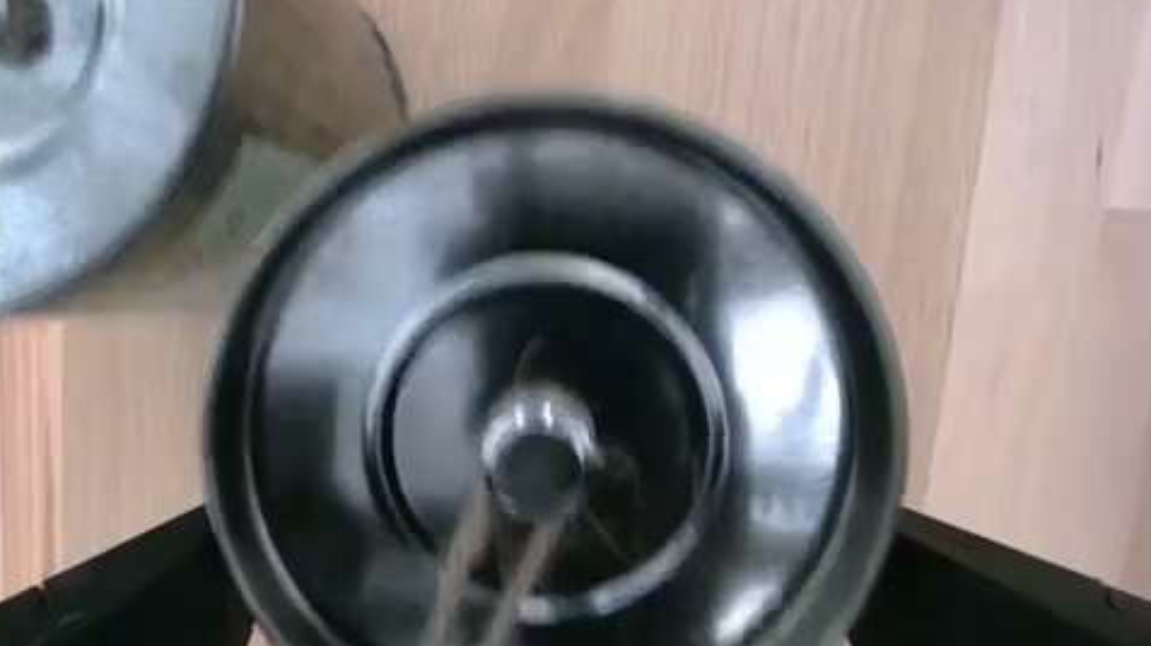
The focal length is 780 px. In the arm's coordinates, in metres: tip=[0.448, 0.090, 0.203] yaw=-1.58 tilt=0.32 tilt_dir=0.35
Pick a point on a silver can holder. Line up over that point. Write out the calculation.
Silver can holder: pixel (532, 447)
Spot straight below the gripper: (551, 531)
Offset right in the picture ≈ -0.001 m
Offset up in the picture ≈ 0.015 m
Picture right, in the arm's axes = (cos(yaw), sin(yaw)) = (cos(-1.58), sin(-1.58)) = (-0.009, -1.000)
Picture up, in the arm's axes = (-sin(yaw), cos(yaw)) = (1.000, -0.009)
Move = offset right × picture right + offset up × picture up = -0.001 × (-0.009, -1.000) + 0.015 × (1.000, -0.009) = (0.015, 0.001) m
Goal = tip + move = (0.448, 0.090) + (0.015, 0.001) = (0.463, 0.091) m
Distance to move = √(0.015² + 0.001²) = 0.015 m
Lined up before moving (within 0.02 m)? 0.015 < 0.02, so yes
